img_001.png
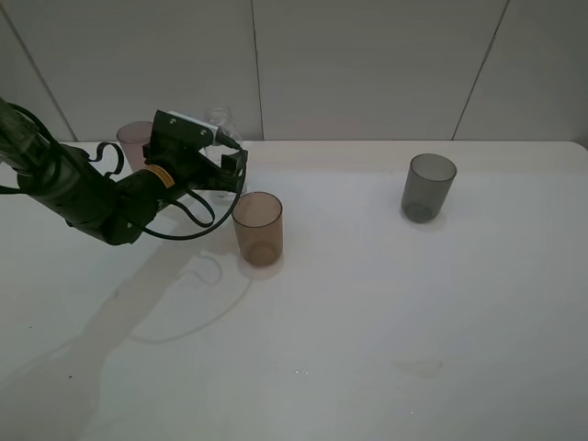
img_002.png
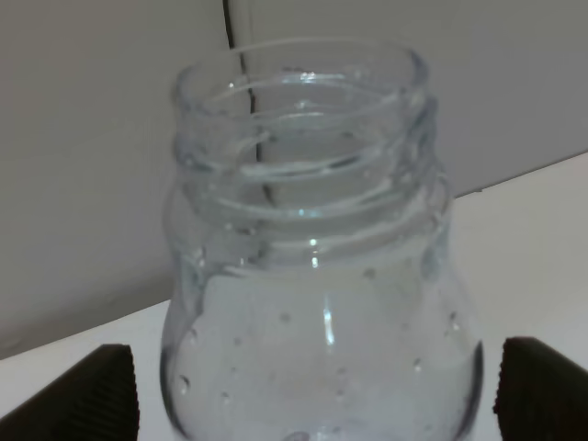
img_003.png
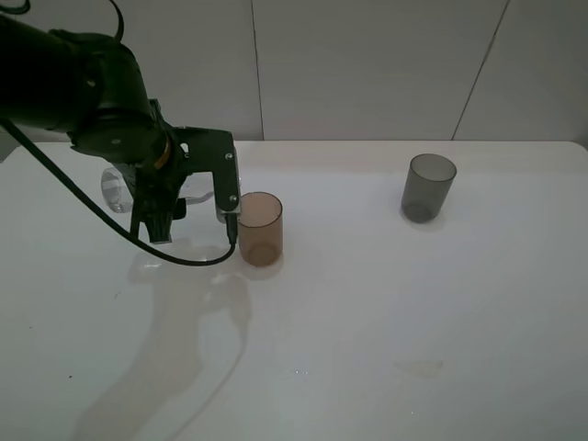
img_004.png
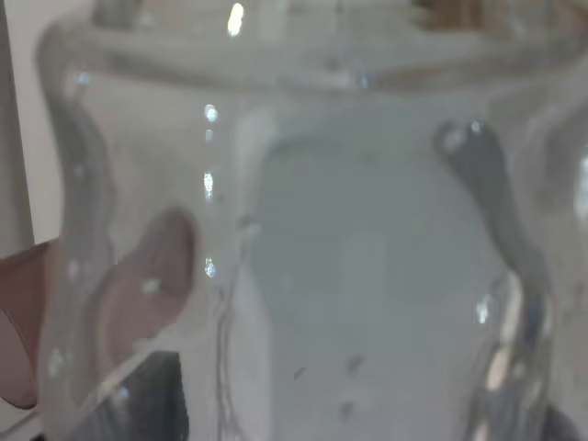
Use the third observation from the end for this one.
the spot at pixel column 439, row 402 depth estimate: 204 millimeters
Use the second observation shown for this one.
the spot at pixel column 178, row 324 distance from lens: 255 millimeters
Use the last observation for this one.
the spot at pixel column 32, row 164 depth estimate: 321 millimeters
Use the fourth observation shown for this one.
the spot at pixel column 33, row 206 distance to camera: 336 millimeters
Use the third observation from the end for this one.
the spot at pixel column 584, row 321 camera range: 235 millimeters
